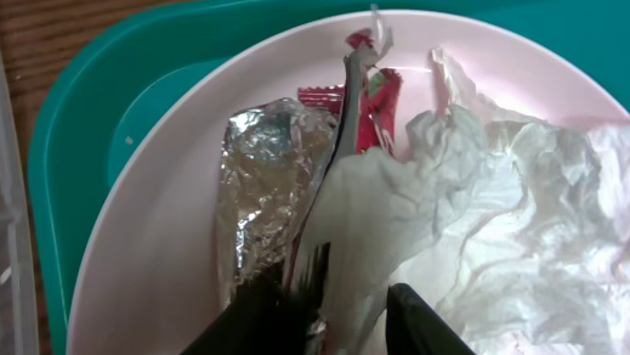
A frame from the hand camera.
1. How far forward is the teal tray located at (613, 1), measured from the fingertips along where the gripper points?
~95 millimeters
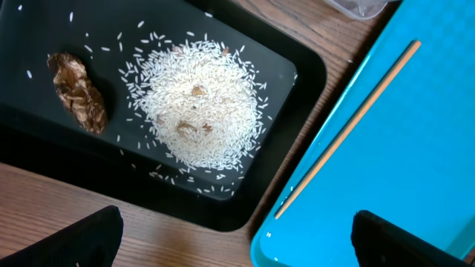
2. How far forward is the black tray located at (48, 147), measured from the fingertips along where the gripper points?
~118 millimeters
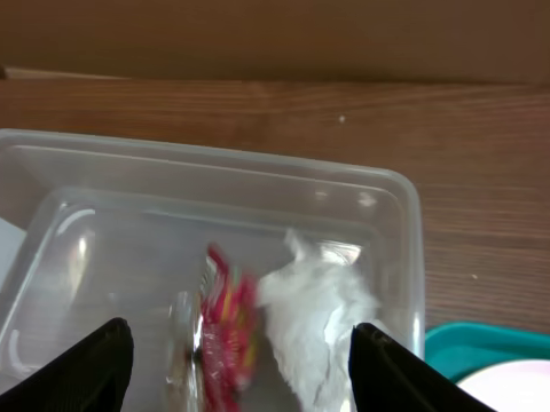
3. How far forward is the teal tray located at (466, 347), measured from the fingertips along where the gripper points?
~120 millimeters
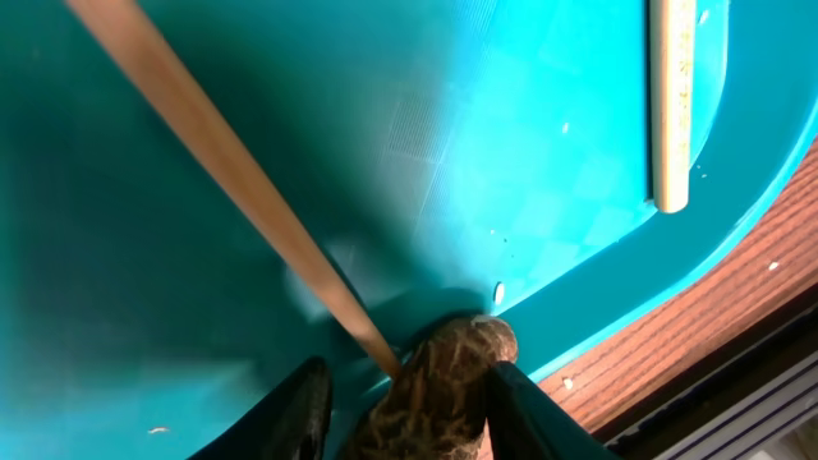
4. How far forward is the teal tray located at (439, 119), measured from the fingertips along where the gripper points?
~11 millimeters
